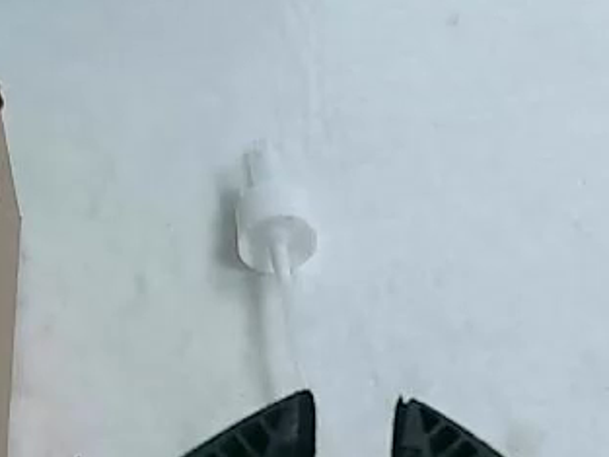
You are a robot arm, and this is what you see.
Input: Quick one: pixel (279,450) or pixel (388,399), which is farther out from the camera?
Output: pixel (388,399)
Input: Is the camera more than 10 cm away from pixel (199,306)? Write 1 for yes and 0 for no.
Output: 1
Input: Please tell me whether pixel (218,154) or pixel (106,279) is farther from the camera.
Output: pixel (218,154)
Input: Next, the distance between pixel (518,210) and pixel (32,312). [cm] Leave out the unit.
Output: 16.8
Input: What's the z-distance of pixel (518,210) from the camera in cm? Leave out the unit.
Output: 31.4
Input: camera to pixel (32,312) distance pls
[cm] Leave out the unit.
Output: 26.6
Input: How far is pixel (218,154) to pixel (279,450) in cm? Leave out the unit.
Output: 20.6
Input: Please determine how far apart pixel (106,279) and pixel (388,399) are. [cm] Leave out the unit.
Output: 9.5
